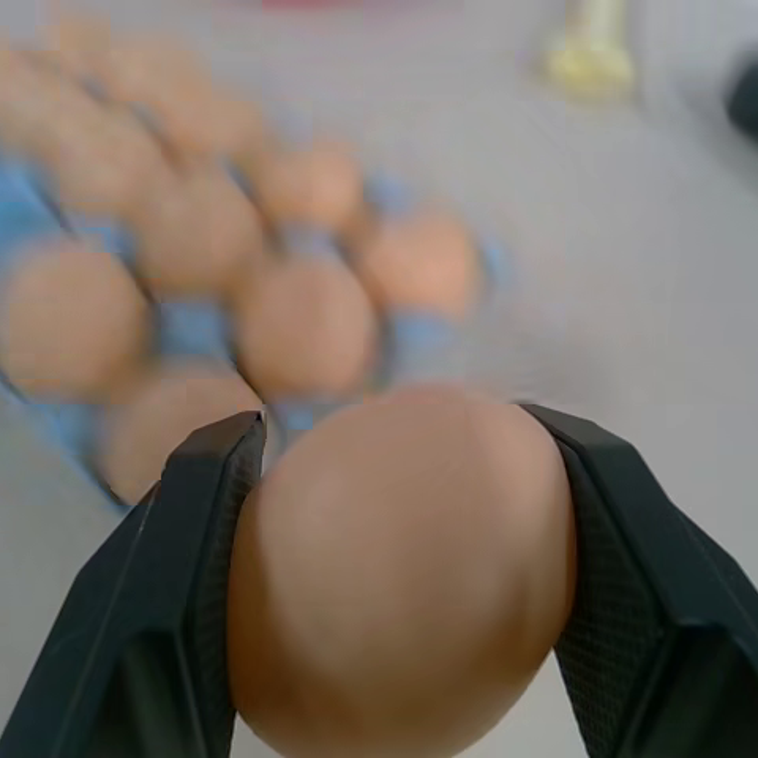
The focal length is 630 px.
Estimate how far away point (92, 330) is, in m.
0.167
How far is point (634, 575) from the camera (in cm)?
6.1
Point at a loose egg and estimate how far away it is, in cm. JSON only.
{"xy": [403, 583], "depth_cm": 6.7}
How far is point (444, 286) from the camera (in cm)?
20.1
